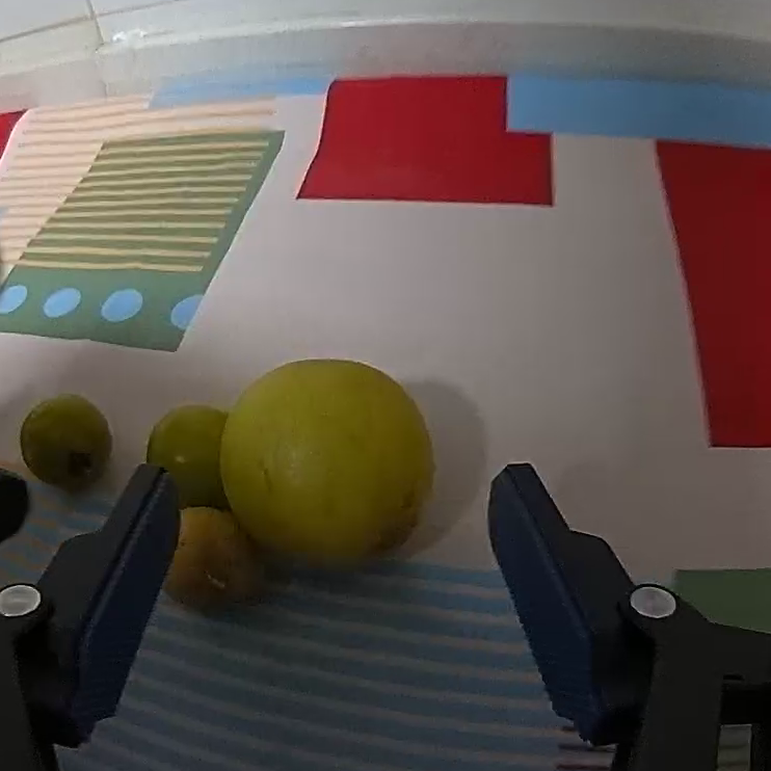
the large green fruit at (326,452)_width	4.7 cm.
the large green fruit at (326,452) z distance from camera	13.0 cm.
